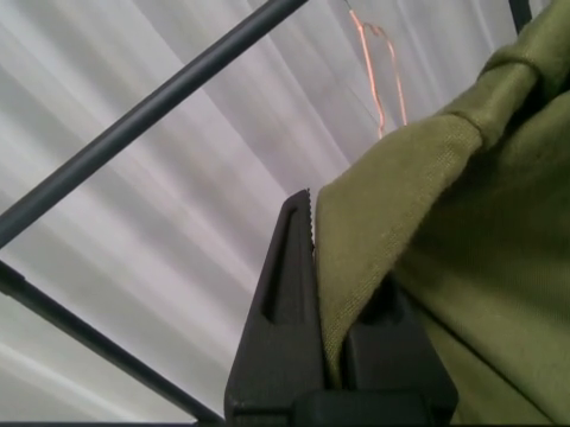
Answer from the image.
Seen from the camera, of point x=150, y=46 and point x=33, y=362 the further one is point x=33, y=362.
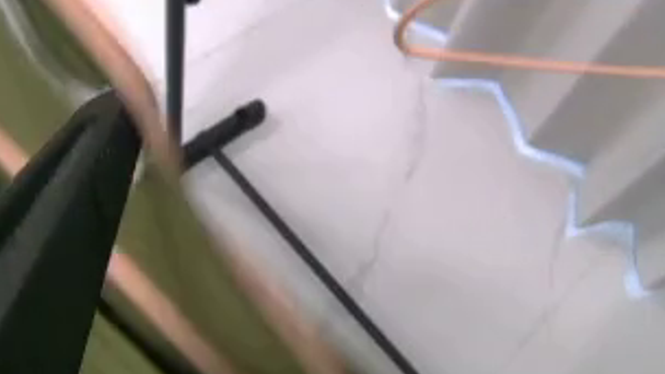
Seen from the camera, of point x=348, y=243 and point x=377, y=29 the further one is point x=377, y=29.
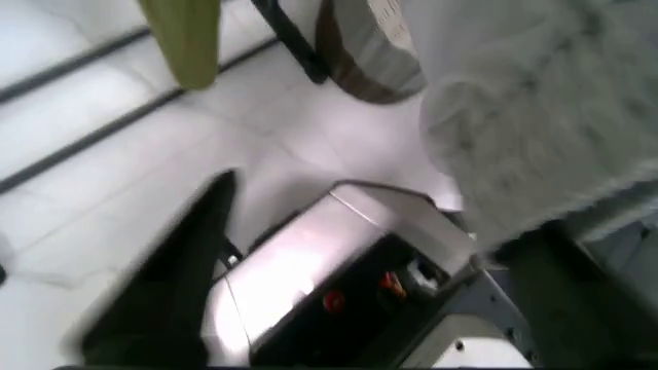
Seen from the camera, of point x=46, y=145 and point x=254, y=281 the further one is point x=46, y=145.
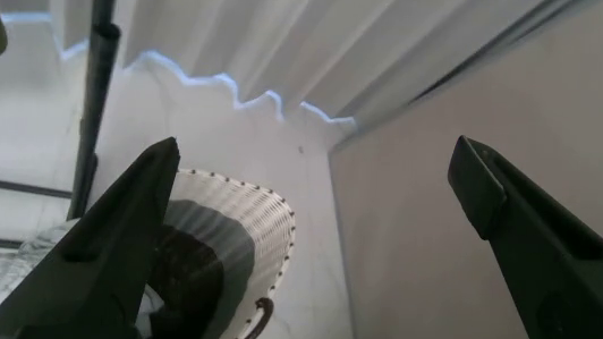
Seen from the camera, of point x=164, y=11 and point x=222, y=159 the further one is point x=222, y=159.
